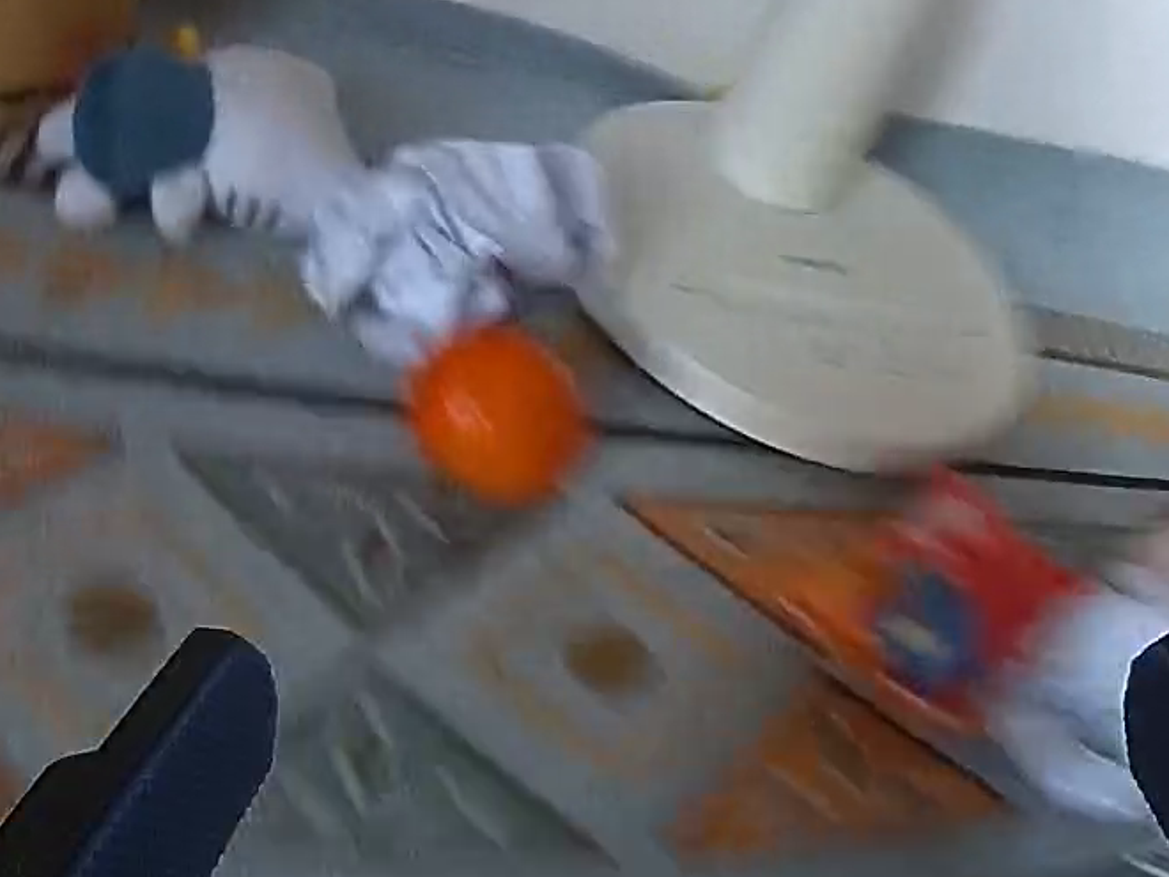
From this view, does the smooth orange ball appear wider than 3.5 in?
No
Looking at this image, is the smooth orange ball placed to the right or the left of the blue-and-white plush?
Right
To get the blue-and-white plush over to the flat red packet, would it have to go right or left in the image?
Right
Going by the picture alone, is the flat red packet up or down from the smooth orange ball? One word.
Down
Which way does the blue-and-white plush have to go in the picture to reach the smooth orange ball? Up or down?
Down
